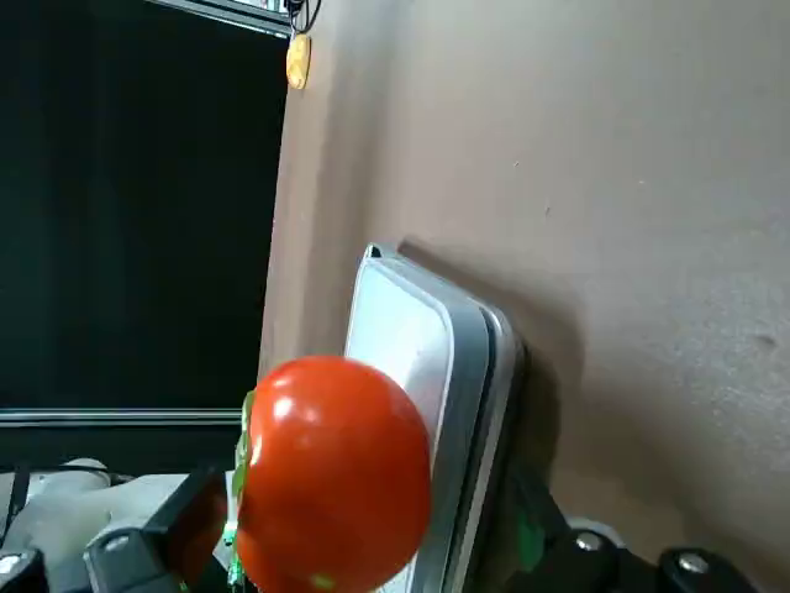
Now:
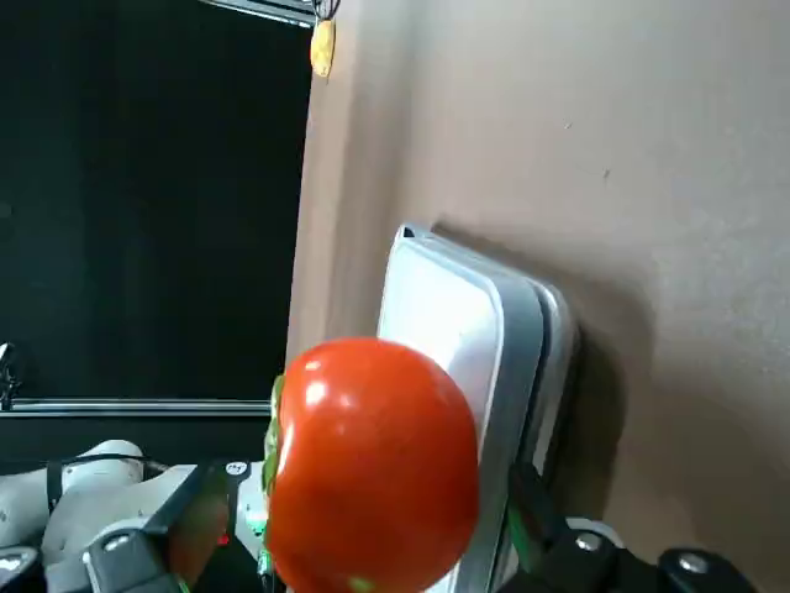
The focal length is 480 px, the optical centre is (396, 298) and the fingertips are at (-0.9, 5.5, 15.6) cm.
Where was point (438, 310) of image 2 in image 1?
[399, 329]
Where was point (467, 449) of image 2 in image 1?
[420, 458]
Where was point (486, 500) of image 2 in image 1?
[439, 504]
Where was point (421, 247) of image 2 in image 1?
[385, 268]
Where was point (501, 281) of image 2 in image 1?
[453, 305]
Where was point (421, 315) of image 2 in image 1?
[384, 333]
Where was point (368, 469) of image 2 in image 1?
[328, 476]
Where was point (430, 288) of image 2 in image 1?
[392, 308]
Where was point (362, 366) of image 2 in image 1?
[326, 383]
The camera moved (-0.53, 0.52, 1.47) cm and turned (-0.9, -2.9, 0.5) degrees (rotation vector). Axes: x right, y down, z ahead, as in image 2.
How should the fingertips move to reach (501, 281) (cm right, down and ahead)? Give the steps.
In image 1: (453, 305)
Lens distortion: small
With the camera's turn undone = (453, 305) rotated by (0.9, 2.9, -0.5) degrees = (478, 297)
Disparity in x = 478 - 501 = -23 px
Pixels from centre = 478 - 396 = 82 px
Depth = (focal length · move right - pixels from centre · move ahead) / disparity = (480 · (-0.53) - 82 · 1.47) / (-23) = (-254.4 - 120.54) / (-23) = -374.94 / (-23) = 16.3 cm
Right of the camera = (x - centre x) · depth / focal length = (501 - 396) · 16.3 / 480 = 3.6 cm
Down from the camera = (y - centre y) · depth / focal length = (281 - 298) · 16.3 / 480 = -0.6 cm
From the fingertips = (right, down, depth) - fingertips = (3.6, -0.6, 16.3) - (-0.9, 5.5, 15.6) = (4.5, -6.1, 0.7) cm
Would closing now pinch that exact spot? no
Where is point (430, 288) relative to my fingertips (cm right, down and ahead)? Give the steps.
In image 1: (392, 308)
Lens distortion: small, but the parallax is too slight for a reliable depth
Estimated depth ≈ 20.7 cm
Right of the camera = (x - centre x) · depth / focal length = (430 - 396) · 20.7 / 480 = 1.5 cm
Down from the camera = (y - centre y) · depth / focal length = (288 - 298) · 20.7 / 480 = -0.4 cm
From the fingertips = (right, down, depth) - fingertips = (1.5, -0.4, 20.7) - (-0.9, 5.5, 15.6) = (2.4, -5.9, 5.1) cm
Would closing now pinch that exact spot? no
